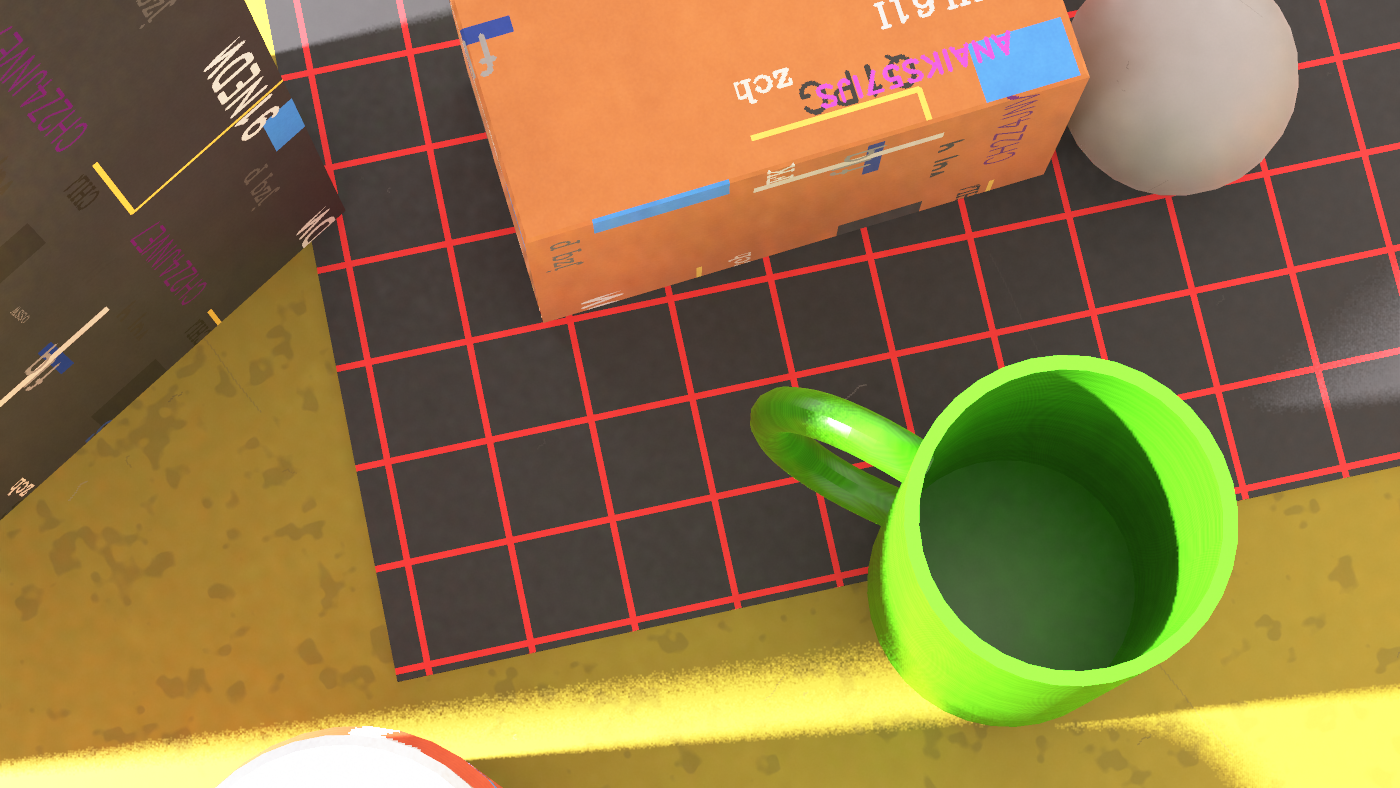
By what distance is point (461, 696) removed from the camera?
64.6cm

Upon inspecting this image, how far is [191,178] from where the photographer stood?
0.569 meters

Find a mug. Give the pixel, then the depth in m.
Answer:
(1026,530), 0.650 m

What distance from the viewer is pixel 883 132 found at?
23.21 inches

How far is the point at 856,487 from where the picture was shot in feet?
2.048

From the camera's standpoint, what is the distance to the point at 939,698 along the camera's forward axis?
62.9cm

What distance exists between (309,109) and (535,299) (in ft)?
0.244

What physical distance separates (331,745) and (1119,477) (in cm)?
20.9

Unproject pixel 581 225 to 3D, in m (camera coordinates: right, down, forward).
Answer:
(-0.026, -0.036, 0.586)

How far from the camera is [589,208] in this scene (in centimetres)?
58.6

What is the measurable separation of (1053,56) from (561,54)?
0.108 meters

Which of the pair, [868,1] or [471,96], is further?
[471,96]

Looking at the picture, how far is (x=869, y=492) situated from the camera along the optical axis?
62.4 cm

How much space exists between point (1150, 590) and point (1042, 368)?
99mm

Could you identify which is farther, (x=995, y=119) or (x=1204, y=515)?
(x=995, y=119)

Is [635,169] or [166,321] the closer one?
[635,169]

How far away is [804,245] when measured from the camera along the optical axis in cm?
66.7

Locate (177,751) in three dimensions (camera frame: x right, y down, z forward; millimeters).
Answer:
(-124, 85, 643)
